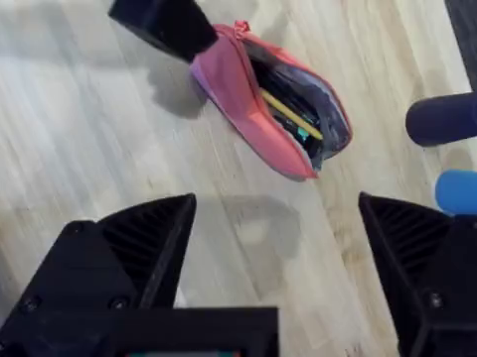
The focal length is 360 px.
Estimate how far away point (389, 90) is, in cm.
56.1
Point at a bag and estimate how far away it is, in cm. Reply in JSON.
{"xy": [278, 102], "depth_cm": 47.9}
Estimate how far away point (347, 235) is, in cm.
54.3
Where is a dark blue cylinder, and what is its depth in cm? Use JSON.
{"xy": [450, 118], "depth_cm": 48.9}
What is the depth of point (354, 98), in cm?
54.5
